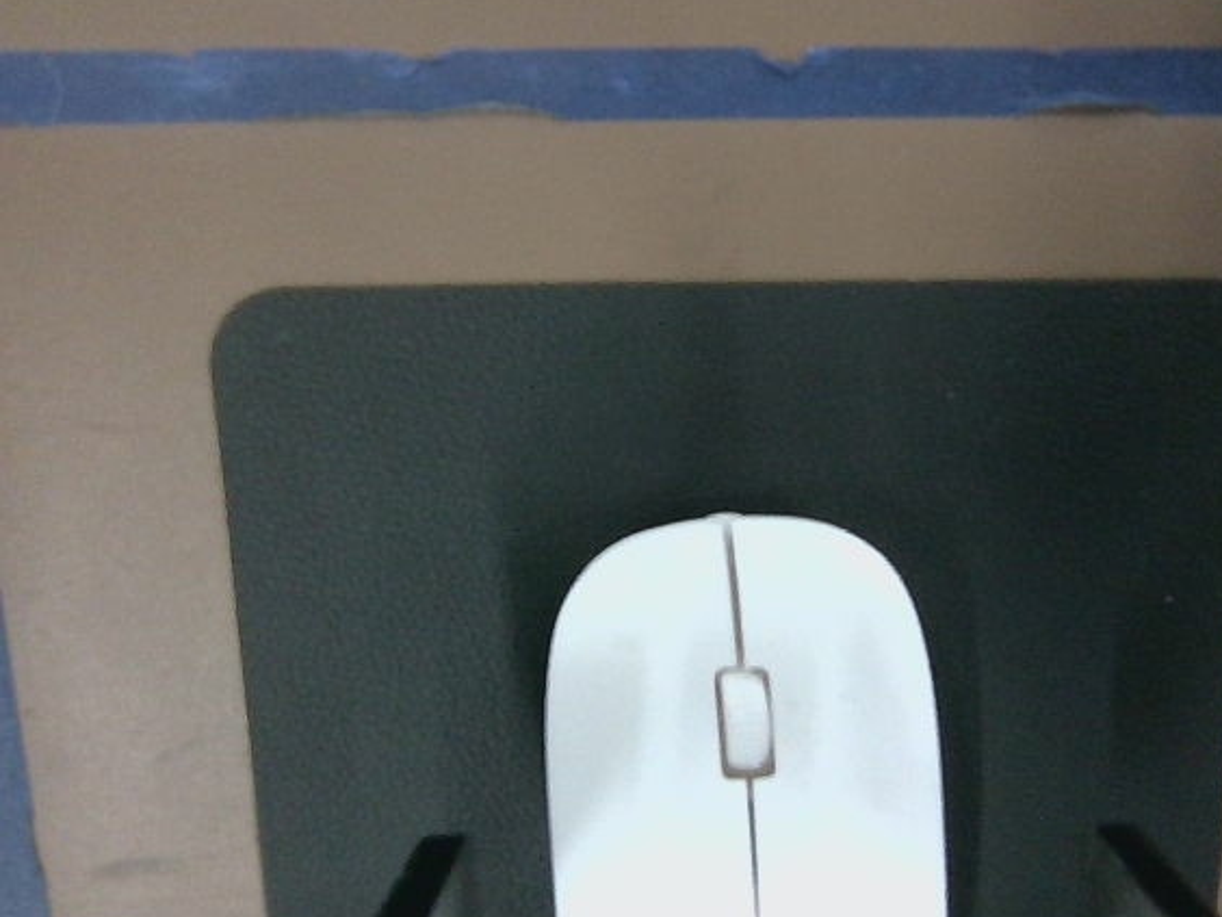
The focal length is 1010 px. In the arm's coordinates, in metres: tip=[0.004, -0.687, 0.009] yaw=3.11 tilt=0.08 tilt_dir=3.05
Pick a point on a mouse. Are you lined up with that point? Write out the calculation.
Mouse: at (744, 777)
Where the gripper would land: (771, 852)
Offset right in the picture ~ -0.004 m
Offset up in the picture ~ 0.015 m
Picture right, in the arm's axes = (cos(yaw), sin(yaw)) = (cos(3.11), sin(3.11)) = (-1.000, 0.032)
Picture up, in the arm's axes = (-sin(yaw), cos(yaw)) = (-0.032, -1.000)
Move = offset right * picture right + offset up * picture up = -0.004 * (-1.000, 0.032) + 0.015 * (-0.032, -1.000) = (0.004, -0.015) m
Target = tip + move = (0.004, -0.687) + (0.004, -0.015) = (0.008, -0.702) m
Length of the move = sqrt(0.004**2 + (-0.015)**2) = 0.016 m
Lined up (within 0.02 m)? 0.016 < 0.02, so yes
